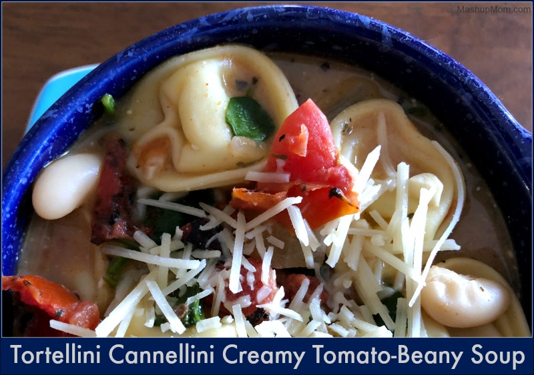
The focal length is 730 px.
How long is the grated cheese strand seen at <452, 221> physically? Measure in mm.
Somewhere around 29 mm.
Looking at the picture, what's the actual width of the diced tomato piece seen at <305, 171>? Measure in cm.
About 2.2 cm.
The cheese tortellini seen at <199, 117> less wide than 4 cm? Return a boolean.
true
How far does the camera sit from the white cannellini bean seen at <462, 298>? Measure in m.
It's 0.135 m away.
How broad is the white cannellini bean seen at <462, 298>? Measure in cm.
It measures about 1.0 cm.
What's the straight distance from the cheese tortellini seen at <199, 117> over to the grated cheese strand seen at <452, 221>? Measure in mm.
~53 mm
